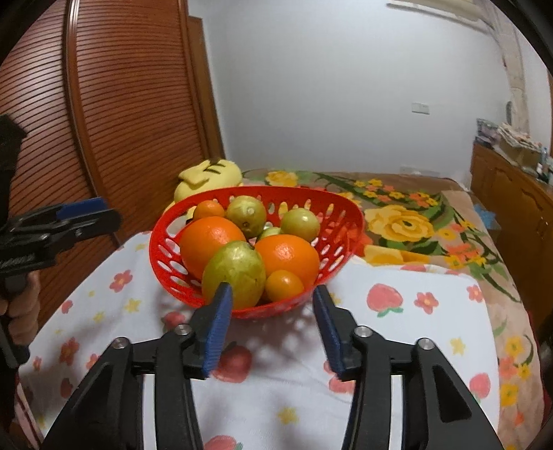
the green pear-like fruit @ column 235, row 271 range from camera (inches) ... 6.6
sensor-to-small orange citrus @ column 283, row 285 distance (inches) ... 7.3
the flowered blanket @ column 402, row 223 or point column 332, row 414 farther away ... flowered blanket @ column 402, row 223
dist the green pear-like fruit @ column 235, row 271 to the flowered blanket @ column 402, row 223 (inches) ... 33.5
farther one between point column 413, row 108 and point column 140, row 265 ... point column 413, row 108
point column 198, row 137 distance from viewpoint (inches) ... 44.1
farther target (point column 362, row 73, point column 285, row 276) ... point column 362, row 73
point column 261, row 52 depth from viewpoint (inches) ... 60.7
